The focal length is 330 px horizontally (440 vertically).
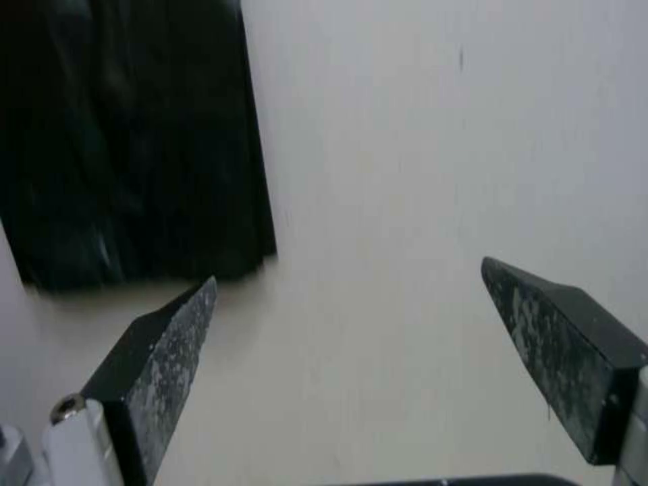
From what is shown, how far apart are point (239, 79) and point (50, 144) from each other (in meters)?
0.227

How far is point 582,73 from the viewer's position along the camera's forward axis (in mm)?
414

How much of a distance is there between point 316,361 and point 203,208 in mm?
241

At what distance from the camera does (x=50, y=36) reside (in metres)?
0.339

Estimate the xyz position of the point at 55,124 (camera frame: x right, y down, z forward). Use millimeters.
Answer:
(-304, -102, 366)

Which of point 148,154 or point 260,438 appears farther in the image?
point 260,438

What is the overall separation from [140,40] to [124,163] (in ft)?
0.345

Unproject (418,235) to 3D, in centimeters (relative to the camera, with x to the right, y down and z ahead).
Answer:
(12.9, -1.0, 45.8)

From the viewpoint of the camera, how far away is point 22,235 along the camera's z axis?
15.75 inches

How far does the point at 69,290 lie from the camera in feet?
1.488

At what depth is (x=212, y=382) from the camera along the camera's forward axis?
0.505 metres

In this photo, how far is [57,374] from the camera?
1.621ft

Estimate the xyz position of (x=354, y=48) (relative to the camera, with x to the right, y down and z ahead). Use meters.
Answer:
(0.035, -0.180, 0.401)

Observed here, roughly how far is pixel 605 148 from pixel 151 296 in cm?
64.4

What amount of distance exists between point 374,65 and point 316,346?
30.6 centimetres

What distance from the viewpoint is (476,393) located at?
51.9 centimetres

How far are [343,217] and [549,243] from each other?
296 millimetres

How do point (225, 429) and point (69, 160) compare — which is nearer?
point (69, 160)

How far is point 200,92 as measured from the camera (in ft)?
1.154

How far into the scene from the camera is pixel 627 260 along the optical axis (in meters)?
0.472

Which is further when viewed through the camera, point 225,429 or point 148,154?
point 225,429
